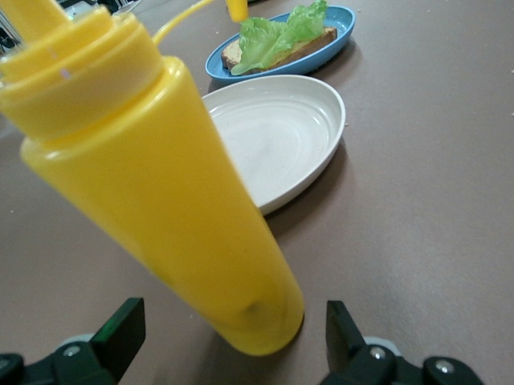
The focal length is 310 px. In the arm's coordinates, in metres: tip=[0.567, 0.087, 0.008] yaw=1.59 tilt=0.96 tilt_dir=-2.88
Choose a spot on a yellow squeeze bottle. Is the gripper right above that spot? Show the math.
Yellow squeeze bottle: at (111, 114)
Going straight down, the gripper lands at: (238, 306)
Offset right in the picture ≈ 0.019 m (measured parallel to the ground, though from here the point appears left of the landing spot)
Offset up in the picture ≈ -0.012 m (measured parallel to the ground, though from here the point appears above the landing spot)
Picture right, in the arm's axes = (cos(yaw), sin(yaw)) = (cos(1.59), sin(1.59)) = (-0.019, 1.000)
Picture up, in the arm's axes = (-sin(yaw), cos(yaw)) = (-1.000, -0.019)
Move = offset right × picture right + offset up × picture up = 0.019 × (-0.019, 1.000) + (-0.012) × (-1.000, -0.019) = (0.012, 0.019) m
Target = tip + move = (0.567, 0.087) + (0.012, 0.019) = (0.579, 0.106) m
Length of the move = √(0.012² + 0.019²) = 0.022 m
Lined up (within 0.02 m)? 0.022 ≥ 0.02, so no
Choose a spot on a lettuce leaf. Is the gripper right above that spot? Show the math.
Lettuce leaf: at (267, 40)
Going straight down, the gripper lands at: (238, 306)
Offset right in the picture ≈ 0.034 m
Offset up in the picture ≈ 0.318 m
Picture right, in the arm's axes = (cos(yaw), sin(yaw)) = (cos(1.59), sin(1.59)) = (-0.019, 1.000)
Picture up, in the arm's axes = (-sin(yaw), cos(yaw)) = (-1.000, -0.019)
Move = offset right × picture right + offset up × picture up = 0.034 × (-0.019, 1.000) + 0.318 × (-1.000, -0.019) = (-0.319, 0.028) m
Target = tip + move = (0.567, 0.087) + (-0.319, 0.028) = (0.248, 0.115) m
Length of the move = √((-0.319)² + 0.028²) = 0.320 m
Lined up (within 0.02 m)? 0.320 ≥ 0.02, so no
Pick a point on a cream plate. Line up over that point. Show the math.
Cream plate: at (279, 123)
Going straight down, the gripper lands at: (238, 306)
Offset right in the picture ≈ 0.031 m
Offset up in the picture ≈ 0.178 m
Picture right, in the arm's axes = (cos(yaw), sin(yaw)) = (cos(1.59), sin(1.59)) = (-0.019, 1.000)
Picture up, in the arm's axes = (-sin(yaw), cos(yaw)) = (-1.000, -0.019)
Move = offset right × picture right + offset up × picture up = 0.031 × (-0.019, 1.000) + 0.178 × (-1.000, -0.019) = (-0.179, 0.028) m
Target = tip + move = (0.567, 0.087) + (-0.179, 0.028) = (0.388, 0.115) m
Length of the move = √((-0.179)² + 0.028²) = 0.181 m
Lined up already (within 0.02 m)? 0.181 ≥ 0.02, so no
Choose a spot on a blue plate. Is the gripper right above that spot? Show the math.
Blue plate: at (340, 16)
Going straight down, the gripper lands at: (238, 306)
Offset right in the picture ≈ 0.131 m
Offset up in the picture ≈ 0.383 m
Picture right, in the arm's axes = (cos(yaw), sin(yaw)) = (cos(1.59), sin(1.59)) = (-0.019, 1.000)
Picture up, in the arm's axes = (-sin(yaw), cos(yaw)) = (-1.000, -0.019)
Move = offset right × picture right + offset up × picture up = 0.131 × (-0.019, 1.000) + 0.383 × (-1.000, -0.019) = (-0.385, 0.124) m
Target = tip + move = (0.567, 0.087) + (-0.385, 0.124) = (0.182, 0.211) m
Length of the move = √((-0.385)² + 0.124²) = 0.404 m
Lined up (within 0.02 m)? 0.404 ≥ 0.02, so no
